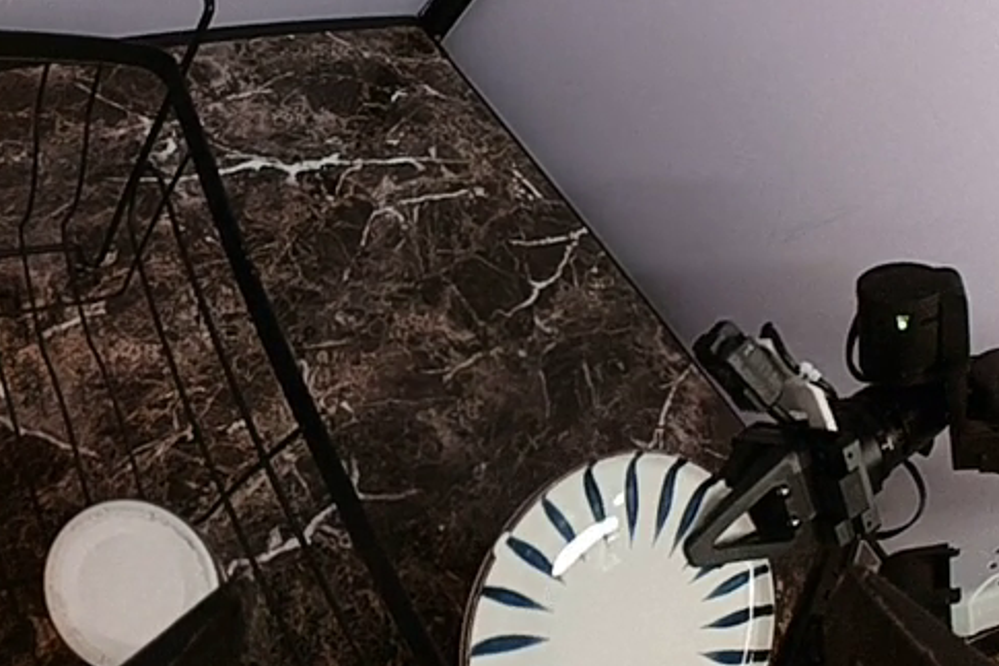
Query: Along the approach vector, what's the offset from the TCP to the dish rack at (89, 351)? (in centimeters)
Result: Close to 21.9 cm.
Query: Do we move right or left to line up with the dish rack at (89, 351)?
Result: Left, as far as I can tell.
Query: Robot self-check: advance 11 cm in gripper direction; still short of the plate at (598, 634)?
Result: yes
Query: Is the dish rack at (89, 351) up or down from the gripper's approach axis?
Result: You'd move down.
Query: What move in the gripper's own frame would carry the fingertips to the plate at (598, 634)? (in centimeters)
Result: You'd move 3.0 cm to the right, 22.2 cm down and 15.1 cm forward.
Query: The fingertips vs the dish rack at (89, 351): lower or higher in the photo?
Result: The fingertips are lower in the photo.
